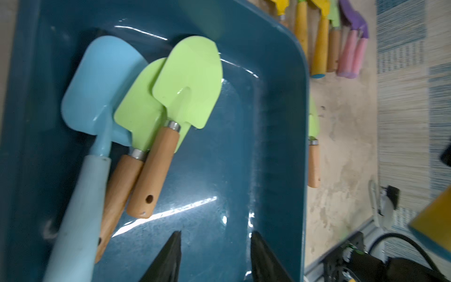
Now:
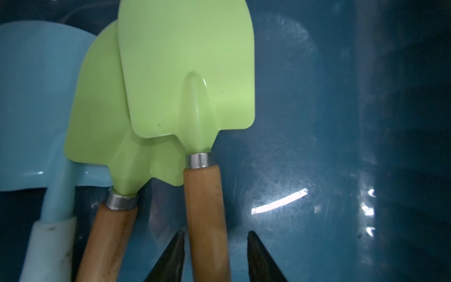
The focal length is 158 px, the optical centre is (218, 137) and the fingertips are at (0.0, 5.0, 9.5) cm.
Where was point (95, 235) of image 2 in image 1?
[123, 172]
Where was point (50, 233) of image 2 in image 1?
[104, 162]
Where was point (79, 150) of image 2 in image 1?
[122, 117]
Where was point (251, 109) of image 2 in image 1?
[206, 118]
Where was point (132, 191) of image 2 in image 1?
[145, 150]
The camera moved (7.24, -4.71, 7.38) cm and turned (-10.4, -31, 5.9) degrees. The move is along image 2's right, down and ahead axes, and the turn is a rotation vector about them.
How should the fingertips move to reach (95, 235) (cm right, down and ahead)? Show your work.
In image 1: (123, 172)
Lens distortion: small
Corrected for the turn = (123, 172) rotated by (10.4, 31, -5.9) degrees = (221, 143)
Shift in x = 221 − 95 = 126 px
Pixels from centre = 221 − 218 = 3 px
Depth = (focal length × move right − pixels from centre × move ahead) / shift = (158 × 7.24 − 3 × 7.38) / 126 = (1143.92 − 22.14) / 126 = 1121.78 / 126 = 8.9 cm
Right of the camera ≈ -7.0 cm
Down from the camera ≈ 5.2 cm
From the fingertips = (right, down, depth) − fingertips = (-7.0, 5.2, 8.9) − (0.0, 5.0, 9.5) = (-7.0, 0.2, -0.6) cm
Between the fingers? no
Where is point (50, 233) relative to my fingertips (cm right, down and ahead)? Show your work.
In image 1: (104, 162)
Lens distortion: small
Corrected for the turn = (104, 162) rotated by (10.4, 31, -5.9) degrees = (207, 136)
Shift in x = 207 − 50 = 157 px
Pixels from centre = 207 − 218 = -11 px
Depth = (focal length × move right − pixels from centre × move ahead) / shift = (158 × 7.24 − (-11) × 7.38) / 157 = (1143.92 − (-81.18)) / 157 = 1225.1 / 157 = 7.8 cm
Right of the camera ≈ -8.3 cm
Down from the camera ≈ 4.5 cm
From the fingertips = (right, down, depth) − fingertips = (-8.3, 4.5, 7.8) − (0.0, 5.0, 9.5) = (-8.3, -0.5, -1.7) cm
Between the fingers? no
